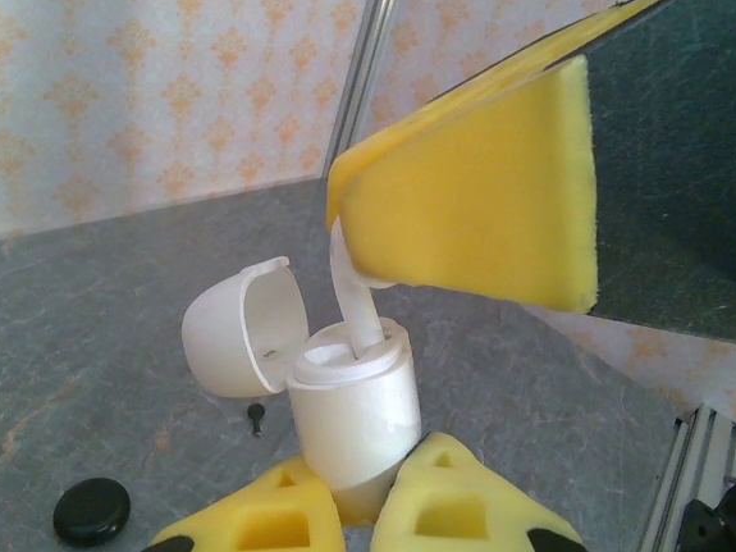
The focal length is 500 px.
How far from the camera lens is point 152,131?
66.8cm

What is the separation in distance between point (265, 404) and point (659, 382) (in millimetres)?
594

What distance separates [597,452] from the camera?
575 mm

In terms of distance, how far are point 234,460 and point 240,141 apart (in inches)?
20.86

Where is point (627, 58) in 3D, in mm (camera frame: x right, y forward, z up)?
(33, 66, 28)

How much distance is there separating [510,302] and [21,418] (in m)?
0.647

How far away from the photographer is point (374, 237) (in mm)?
76

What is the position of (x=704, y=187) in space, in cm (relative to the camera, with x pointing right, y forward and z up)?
(4.8, 7.2, 1.3)

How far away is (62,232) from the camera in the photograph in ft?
2.014

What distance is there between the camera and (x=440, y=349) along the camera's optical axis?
2.122 ft

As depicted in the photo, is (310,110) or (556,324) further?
(310,110)

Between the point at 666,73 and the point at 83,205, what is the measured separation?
711mm

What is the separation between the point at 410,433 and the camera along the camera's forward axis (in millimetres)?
82

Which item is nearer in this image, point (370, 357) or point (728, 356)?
point (370, 357)

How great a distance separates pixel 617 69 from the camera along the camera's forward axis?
0.216 ft

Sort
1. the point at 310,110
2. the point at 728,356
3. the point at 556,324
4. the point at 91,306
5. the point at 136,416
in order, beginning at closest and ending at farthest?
the point at 136,416, the point at 91,306, the point at 728,356, the point at 556,324, the point at 310,110

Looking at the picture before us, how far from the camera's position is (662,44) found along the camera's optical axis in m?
0.066

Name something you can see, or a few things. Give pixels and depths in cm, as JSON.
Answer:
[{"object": "open white charging case", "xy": [351, 407], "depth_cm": 7.5}, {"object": "white earbud", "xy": [359, 315], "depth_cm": 8.5}]
